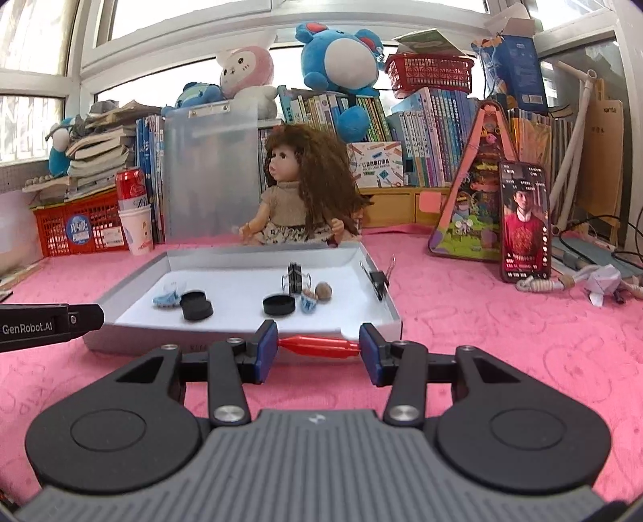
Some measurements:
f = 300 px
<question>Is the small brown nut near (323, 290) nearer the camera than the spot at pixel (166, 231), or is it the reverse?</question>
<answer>The small brown nut near (323, 290).</answer>
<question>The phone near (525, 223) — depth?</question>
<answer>About 0.335 metres.</answer>
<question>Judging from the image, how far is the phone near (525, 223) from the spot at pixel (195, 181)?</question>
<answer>About 0.625 metres.</answer>
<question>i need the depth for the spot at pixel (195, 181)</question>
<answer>About 0.608 metres.</answer>
